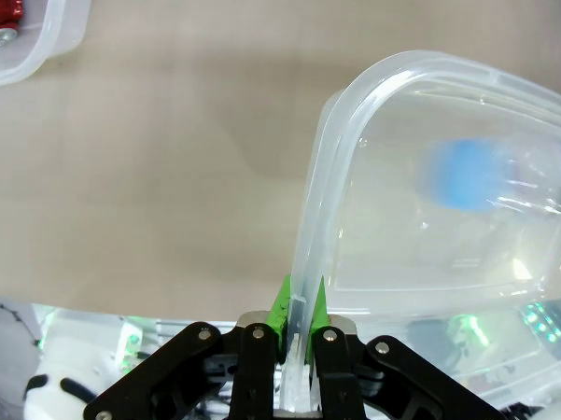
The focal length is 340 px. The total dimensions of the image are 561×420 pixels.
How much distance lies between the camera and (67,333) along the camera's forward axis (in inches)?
16.36

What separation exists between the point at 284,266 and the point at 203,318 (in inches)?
4.50

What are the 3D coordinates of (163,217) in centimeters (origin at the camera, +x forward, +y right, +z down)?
(30.9, -11.1, 0.6)

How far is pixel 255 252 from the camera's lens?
1.111ft

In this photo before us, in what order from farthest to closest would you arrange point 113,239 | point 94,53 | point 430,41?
point 113,239 → point 430,41 → point 94,53

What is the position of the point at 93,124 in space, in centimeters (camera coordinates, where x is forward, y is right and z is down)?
(26.2, -16.5, -7.6)

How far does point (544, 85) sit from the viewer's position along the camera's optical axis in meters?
0.30

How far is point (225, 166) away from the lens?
298 millimetres

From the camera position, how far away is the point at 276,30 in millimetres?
254

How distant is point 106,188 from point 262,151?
0.492ft

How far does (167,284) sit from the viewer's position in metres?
0.34

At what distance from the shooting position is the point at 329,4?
249 mm

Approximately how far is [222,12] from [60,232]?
264 mm

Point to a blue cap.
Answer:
[469,172]

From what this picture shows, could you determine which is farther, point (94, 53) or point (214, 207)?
point (214, 207)

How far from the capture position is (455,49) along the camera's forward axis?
0.28 m

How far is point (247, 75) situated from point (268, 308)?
9.76 inches
